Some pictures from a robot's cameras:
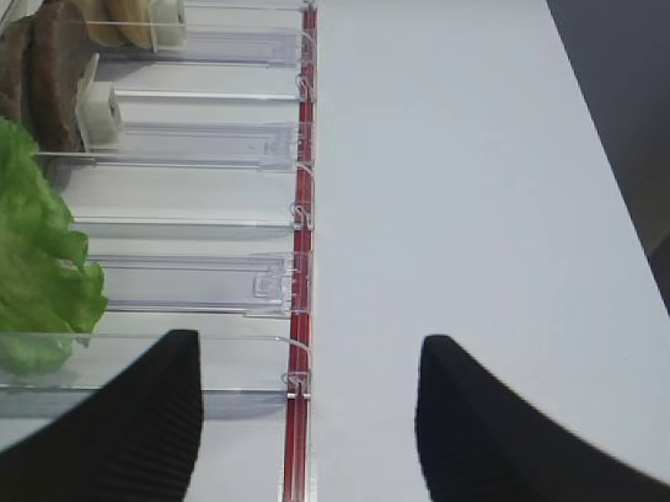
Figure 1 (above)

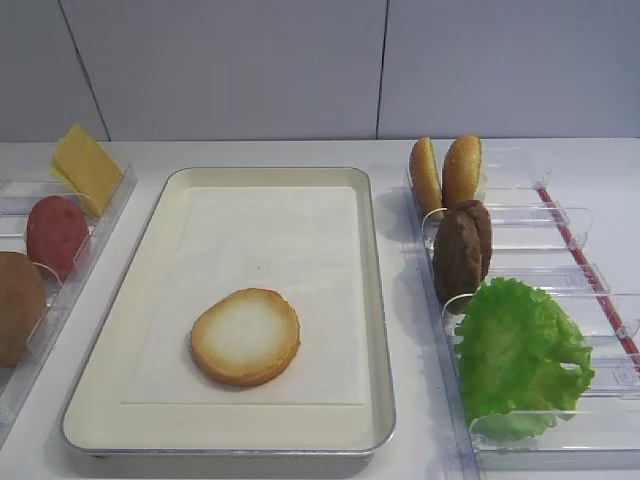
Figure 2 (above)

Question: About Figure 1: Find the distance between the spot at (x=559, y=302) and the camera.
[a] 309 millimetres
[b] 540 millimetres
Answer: a

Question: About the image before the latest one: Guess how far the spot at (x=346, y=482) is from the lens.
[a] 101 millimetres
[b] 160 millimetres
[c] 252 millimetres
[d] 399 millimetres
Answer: c

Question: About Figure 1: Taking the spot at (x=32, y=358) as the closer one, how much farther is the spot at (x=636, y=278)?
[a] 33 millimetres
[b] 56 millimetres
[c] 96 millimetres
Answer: b

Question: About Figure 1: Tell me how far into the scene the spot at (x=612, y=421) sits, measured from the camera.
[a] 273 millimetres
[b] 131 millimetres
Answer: a

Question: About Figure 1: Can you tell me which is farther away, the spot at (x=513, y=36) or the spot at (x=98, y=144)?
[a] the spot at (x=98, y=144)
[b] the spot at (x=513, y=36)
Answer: b

